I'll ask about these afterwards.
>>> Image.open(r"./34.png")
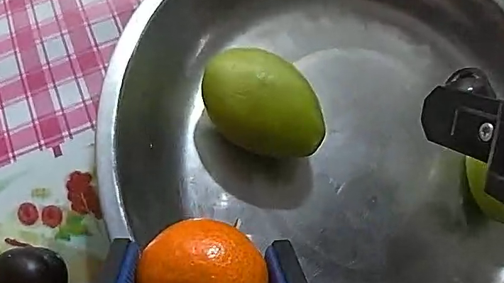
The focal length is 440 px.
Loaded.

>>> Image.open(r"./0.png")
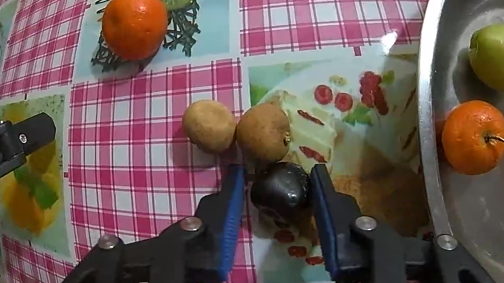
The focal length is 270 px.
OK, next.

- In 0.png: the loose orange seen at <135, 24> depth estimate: 4.8 inches
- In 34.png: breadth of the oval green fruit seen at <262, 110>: 2.0 inches
